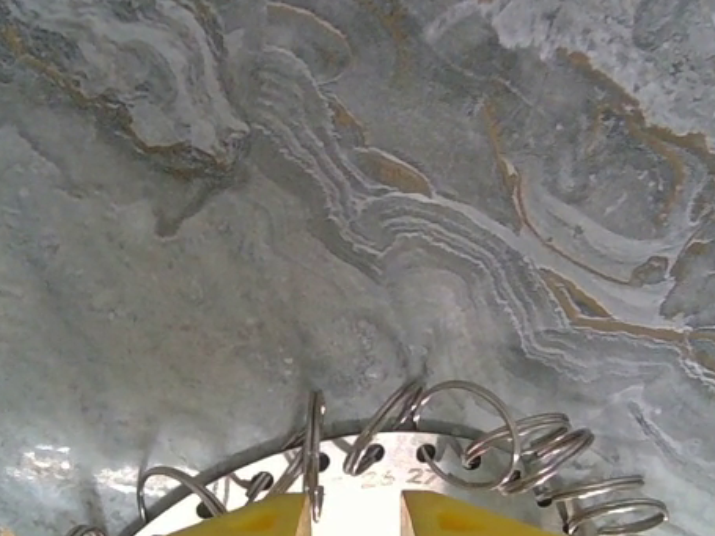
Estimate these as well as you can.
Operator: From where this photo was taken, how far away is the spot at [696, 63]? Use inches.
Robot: 5.2
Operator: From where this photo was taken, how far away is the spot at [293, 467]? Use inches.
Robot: 4.6
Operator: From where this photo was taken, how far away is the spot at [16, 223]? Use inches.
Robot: 3.9
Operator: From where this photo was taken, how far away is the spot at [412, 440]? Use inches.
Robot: 5.0
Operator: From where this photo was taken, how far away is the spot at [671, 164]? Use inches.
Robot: 5.3
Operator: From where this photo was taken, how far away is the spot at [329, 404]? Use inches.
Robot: 4.8
